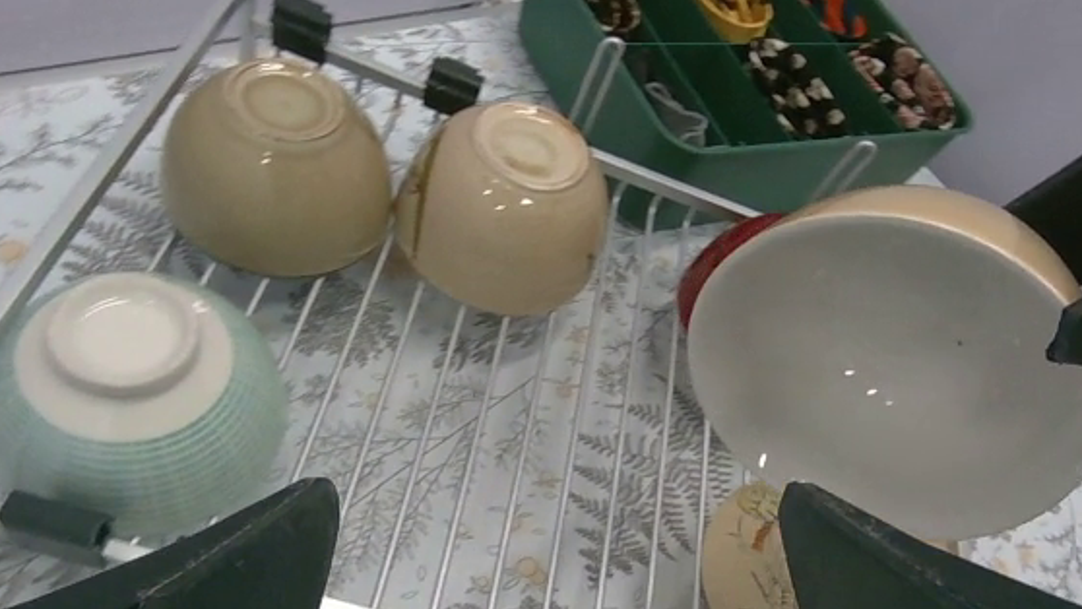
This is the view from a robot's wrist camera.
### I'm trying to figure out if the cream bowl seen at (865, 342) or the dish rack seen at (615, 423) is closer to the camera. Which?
The cream bowl

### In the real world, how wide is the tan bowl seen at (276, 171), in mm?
Approximately 100 millimetres

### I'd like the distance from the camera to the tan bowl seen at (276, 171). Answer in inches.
Approximately 13.1 inches

